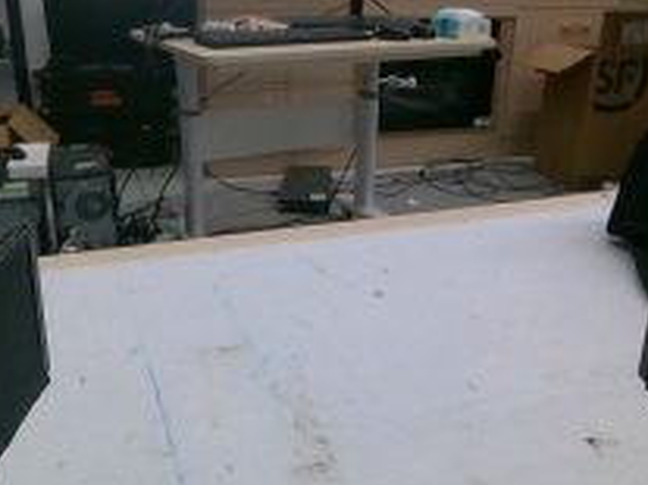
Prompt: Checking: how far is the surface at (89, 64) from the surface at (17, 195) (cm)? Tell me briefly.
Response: As the crow flies, the surface at (89, 64) to the surface at (17, 195) is 155 centimetres.

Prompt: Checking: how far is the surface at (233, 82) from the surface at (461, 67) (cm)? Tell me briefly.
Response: As the crow flies, the surface at (233, 82) to the surface at (461, 67) is 104 centimetres.

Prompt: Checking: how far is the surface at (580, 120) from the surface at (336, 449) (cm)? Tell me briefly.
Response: As the crow flies, the surface at (580, 120) to the surface at (336, 449) is 263 centimetres.

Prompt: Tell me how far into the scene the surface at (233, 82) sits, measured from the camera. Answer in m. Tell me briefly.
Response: The depth of the surface at (233, 82) is 2.55 metres.

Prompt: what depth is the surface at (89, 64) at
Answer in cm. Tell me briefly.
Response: From the viewpoint of this photo, the surface at (89, 64) is 279 centimetres away.

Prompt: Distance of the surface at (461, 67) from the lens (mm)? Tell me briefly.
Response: The camera is separated from the surface at (461, 67) by 2965 millimetres.

